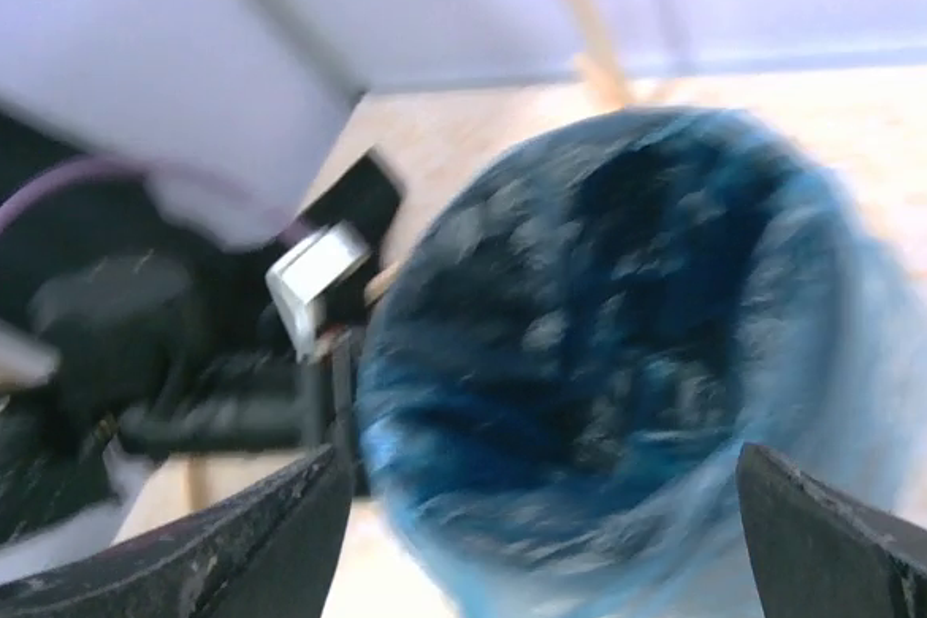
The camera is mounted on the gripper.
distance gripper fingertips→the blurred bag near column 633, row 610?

4.6 in

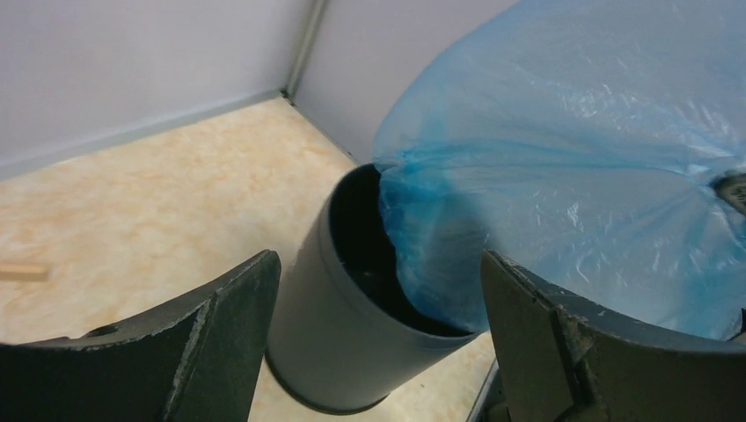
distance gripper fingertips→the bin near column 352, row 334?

9.4 in

